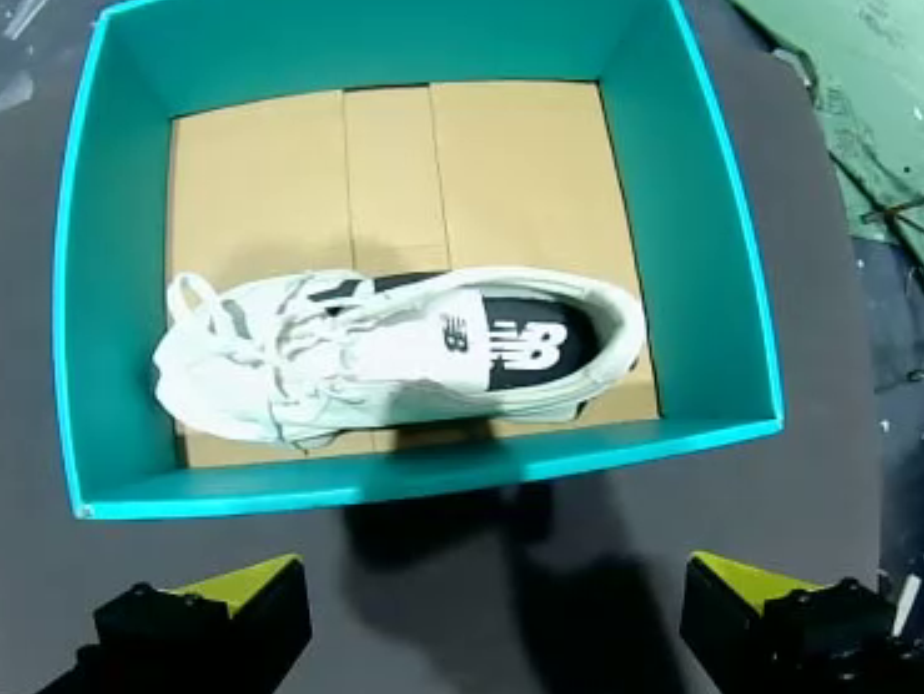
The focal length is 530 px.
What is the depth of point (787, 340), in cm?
42.6
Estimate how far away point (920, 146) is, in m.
1.54
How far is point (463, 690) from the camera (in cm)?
35.1
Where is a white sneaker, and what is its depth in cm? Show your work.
Pixel: (298, 360)
Edges: (397, 278), (401, 423)
Span in pixels = √((401 - 397)² + (423 - 278)²) = 145 px
True span ≈ 7.4 cm
Distance from the camera = focal length · true span / span in pixels = 530 · 7.4 / 145 = 27.0 cm
